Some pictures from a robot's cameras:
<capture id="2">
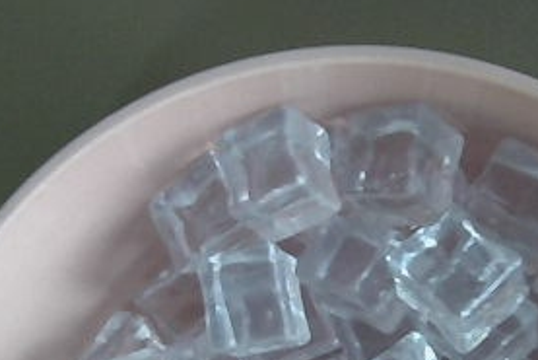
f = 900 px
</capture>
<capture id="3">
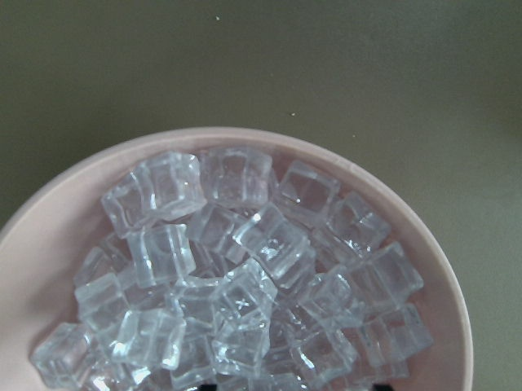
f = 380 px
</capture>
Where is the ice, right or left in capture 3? left
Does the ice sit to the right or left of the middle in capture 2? right
